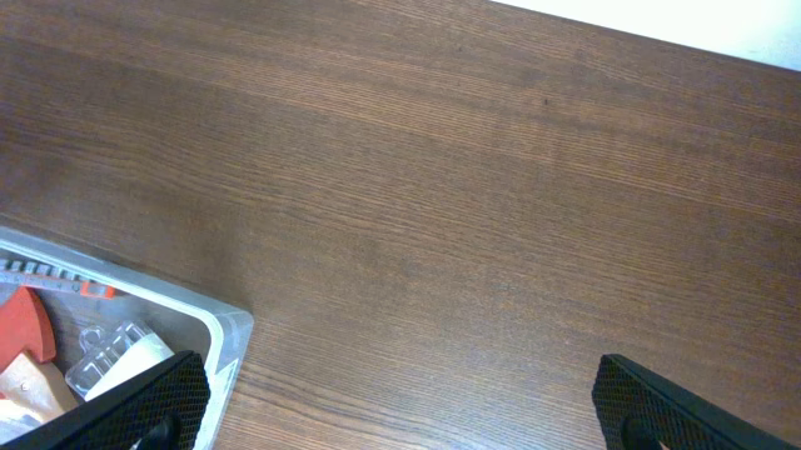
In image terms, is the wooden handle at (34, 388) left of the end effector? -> Yes.
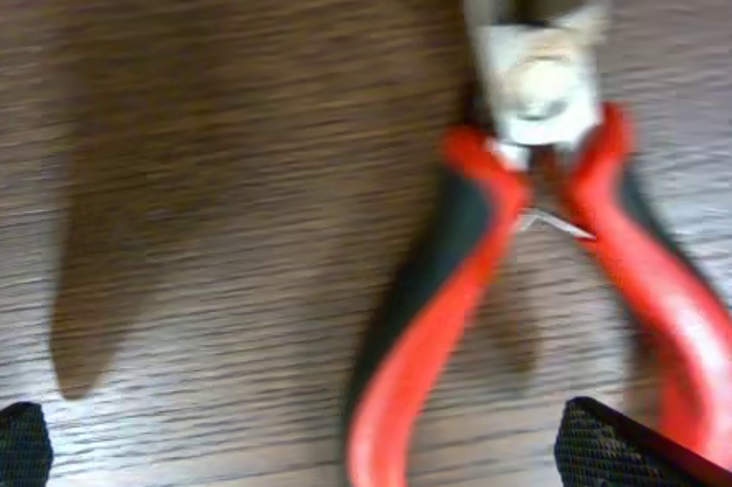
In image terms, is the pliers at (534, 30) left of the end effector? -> No.
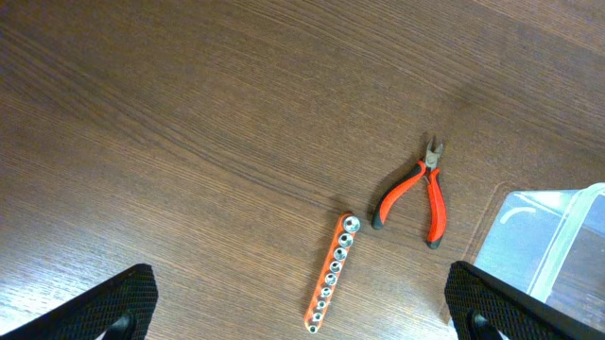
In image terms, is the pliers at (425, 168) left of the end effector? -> No.
